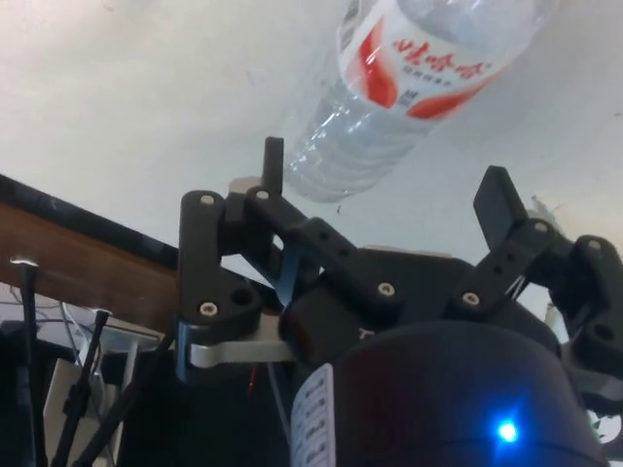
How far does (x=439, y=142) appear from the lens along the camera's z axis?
0.383 m

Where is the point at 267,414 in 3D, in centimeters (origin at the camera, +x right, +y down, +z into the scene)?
(-10.8, 40.0, 138.7)

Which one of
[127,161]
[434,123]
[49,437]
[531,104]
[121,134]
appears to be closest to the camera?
[434,123]

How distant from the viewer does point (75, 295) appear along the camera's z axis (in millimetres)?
1075

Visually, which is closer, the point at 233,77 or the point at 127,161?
the point at 233,77

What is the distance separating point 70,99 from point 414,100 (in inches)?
10.18

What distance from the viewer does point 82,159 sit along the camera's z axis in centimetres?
47.9

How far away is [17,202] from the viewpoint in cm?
72.3

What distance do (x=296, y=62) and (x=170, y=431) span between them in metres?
1.317

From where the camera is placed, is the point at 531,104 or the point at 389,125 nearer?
the point at 389,125

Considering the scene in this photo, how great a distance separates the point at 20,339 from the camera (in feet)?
5.220

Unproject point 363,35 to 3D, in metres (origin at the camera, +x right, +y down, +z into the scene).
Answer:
(0.020, -0.081, 0.232)

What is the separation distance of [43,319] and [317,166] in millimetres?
1221

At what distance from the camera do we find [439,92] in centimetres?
24.0

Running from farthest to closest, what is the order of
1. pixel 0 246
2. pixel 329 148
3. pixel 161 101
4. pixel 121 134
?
pixel 0 246 > pixel 121 134 > pixel 161 101 > pixel 329 148

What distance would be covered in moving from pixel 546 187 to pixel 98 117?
0.316 meters

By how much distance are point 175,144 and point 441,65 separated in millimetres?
258

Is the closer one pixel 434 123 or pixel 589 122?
pixel 434 123

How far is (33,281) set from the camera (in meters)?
0.940

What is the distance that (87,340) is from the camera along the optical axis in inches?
53.27

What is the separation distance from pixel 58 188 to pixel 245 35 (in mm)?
305

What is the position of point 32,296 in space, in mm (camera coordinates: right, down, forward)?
(-441, 82, 938)

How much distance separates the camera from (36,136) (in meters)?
0.455
